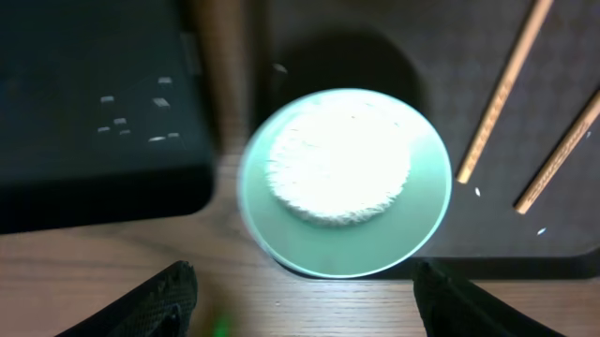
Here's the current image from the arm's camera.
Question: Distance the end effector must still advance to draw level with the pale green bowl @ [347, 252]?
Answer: 9.4 centimetres in the pointing direction.

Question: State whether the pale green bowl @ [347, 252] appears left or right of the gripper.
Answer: The pale green bowl @ [347, 252]? right.

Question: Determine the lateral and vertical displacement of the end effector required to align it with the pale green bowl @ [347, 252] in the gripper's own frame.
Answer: It's 3.2 centimetres right and 7.3 centimetres down.

